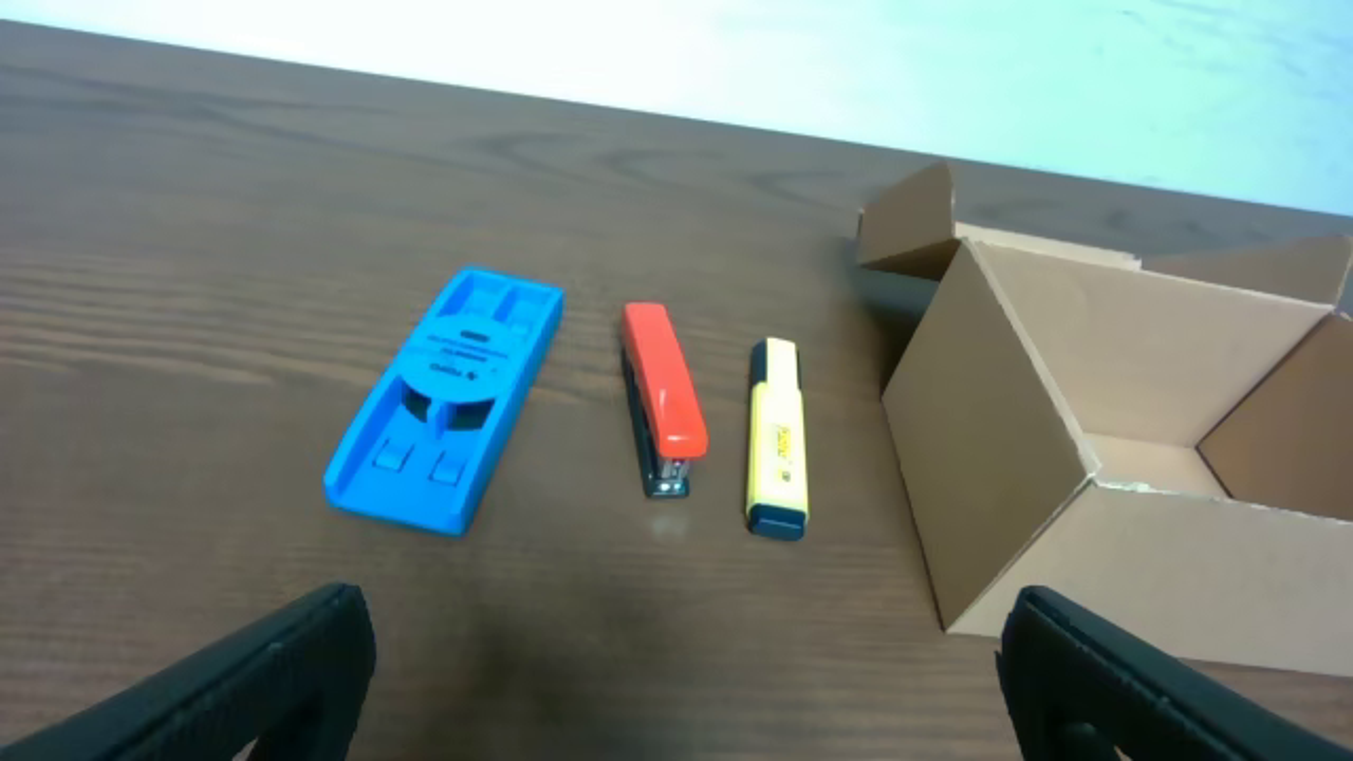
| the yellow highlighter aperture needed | 2.5 centimetres. |
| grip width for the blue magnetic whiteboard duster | 5.5 centimetres. |
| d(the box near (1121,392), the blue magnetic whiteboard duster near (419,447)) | 32.7 centimetres. |
